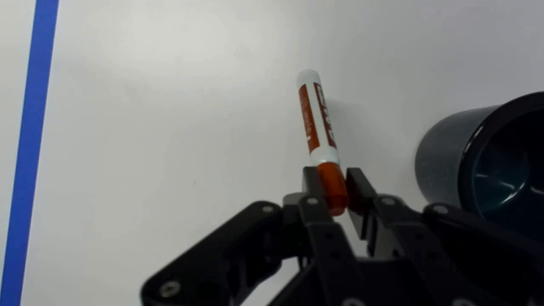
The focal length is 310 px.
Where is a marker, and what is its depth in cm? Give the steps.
Location: (316, 115)
Opposite edges: (308, 146), (333, 140)
Span in pixels = √((333 - 308)² + (146 - 140)²) = 26 px
Actual span ≈ 1.5 cm
Distance = focal length × actual span / span in pixels = 310 × 1.5 / 26 = 17.9 cm
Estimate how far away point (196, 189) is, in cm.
30.1
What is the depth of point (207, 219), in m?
0.302
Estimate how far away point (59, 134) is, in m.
0.312
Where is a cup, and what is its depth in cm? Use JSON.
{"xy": [441, 157], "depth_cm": 21.8}
